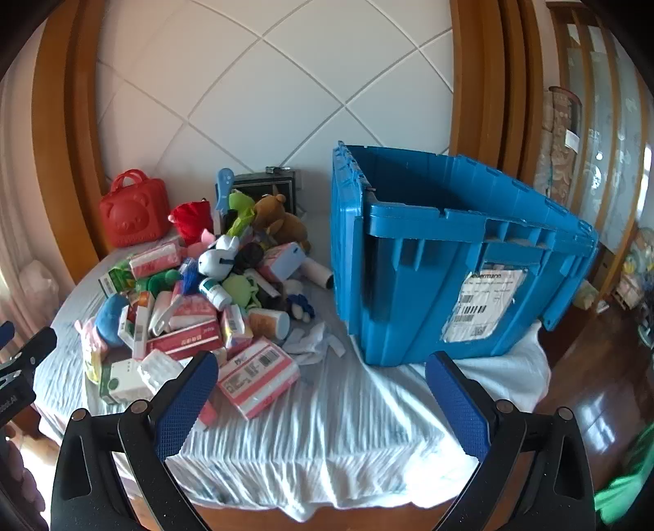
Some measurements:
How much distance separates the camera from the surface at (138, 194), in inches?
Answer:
Depth: 27.2 in.
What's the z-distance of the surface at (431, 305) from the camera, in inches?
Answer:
Looks like 11.9 in.
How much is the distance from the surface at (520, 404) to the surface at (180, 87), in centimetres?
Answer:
Best guess: 131.7 cm.
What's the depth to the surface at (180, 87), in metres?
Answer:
Roughly 0.619 m.
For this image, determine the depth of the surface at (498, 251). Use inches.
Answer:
Around 9.0 in.
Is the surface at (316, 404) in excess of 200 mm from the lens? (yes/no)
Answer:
Yes
